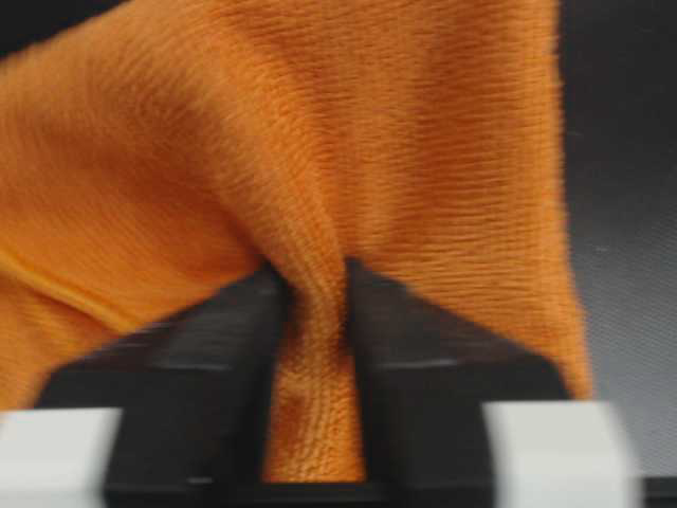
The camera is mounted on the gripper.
Is the spot at 583,297 more distant from the camera than 0.3 m? (yes/no)
Answer:
No
The spot at 595,345 — depth? Use a full sentence.
Answer:
The camera depth at the spot at 595,345 is 0.15 m.
Could you estimate how far the spot at 567,100 is from the camera? Use a full sentence.
Answer:
The distance from the camera to the spot at 567,100 is 0.14 m.
Please report the distance between the lens and the spot at 577,151. Use a full sentence.
Answer:
Along the camera's viewing axis, the spot at 577,151 is 0.14 m out.
Estimate depth: the spot at 571,139. Use a full sentence.
Answer:
The distance between the camera and the spot at 571,139 comes out to 0.14 m.
Give the 3D distance separating the spot at 567,100 and the spot at 595,345. Use a full sentence.
Answer:
In the real scene, the spot at 567,100 and the spot at 595,345 are separated by 0.05 m, point to point.
What is the direct line distance between the spot at 583,297 and the spot at 571,139? Use a full sentence.
Answer:
Taking depth into account, the spot at 583,297 and the spot at 571,139 are 0.04 m apart.
